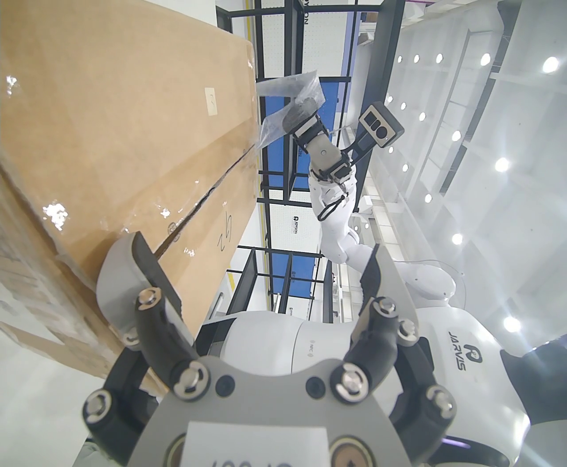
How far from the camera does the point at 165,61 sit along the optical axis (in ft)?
0.373

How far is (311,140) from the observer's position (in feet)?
1.137

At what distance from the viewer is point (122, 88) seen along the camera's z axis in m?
0.090

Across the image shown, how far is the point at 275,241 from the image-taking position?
404.2cm

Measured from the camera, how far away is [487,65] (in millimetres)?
3129

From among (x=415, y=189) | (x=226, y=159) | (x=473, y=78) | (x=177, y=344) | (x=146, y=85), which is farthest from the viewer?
(x=415, y=189)

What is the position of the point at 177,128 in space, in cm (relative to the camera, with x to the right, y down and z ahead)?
(-6.0, -7.1, 13.4)

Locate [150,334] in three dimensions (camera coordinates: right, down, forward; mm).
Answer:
(-40, 32, 69)

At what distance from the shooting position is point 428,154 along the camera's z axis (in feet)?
14.295

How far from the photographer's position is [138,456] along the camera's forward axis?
0.144 ft

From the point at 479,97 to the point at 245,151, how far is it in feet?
17.326

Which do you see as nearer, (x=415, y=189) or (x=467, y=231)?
(x=467, y=231)

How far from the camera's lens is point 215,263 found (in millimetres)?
226

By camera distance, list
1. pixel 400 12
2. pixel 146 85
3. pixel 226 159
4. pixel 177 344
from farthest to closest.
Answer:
pixel 400 12 → pixel 226 159 → pixel 146 85 → pixel 177 344

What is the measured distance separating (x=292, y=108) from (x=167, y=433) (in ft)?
1.171

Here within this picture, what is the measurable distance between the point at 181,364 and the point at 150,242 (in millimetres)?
78

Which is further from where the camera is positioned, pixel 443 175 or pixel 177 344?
pixel 443 175

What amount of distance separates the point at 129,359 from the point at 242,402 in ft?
0.165

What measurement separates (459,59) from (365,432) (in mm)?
5954

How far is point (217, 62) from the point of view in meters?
0.173

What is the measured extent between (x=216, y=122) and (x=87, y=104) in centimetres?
12.6

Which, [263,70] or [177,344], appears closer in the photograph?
[177,344]

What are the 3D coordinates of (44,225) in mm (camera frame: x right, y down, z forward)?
(-76, -4, 66)
